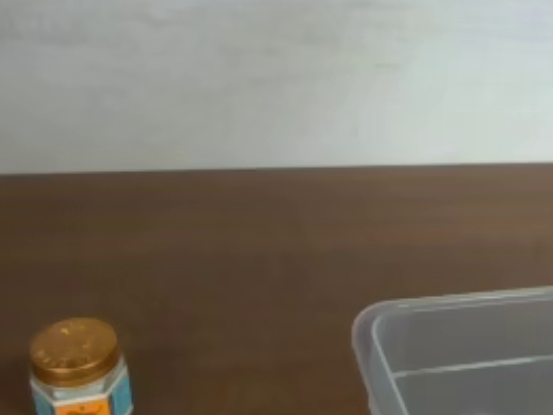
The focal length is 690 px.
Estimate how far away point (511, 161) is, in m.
0.664
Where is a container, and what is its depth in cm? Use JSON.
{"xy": [543, 388], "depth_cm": 29.6}
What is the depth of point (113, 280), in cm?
45.5
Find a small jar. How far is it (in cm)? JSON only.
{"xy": [81, 380], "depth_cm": 30.5}
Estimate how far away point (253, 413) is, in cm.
35.0
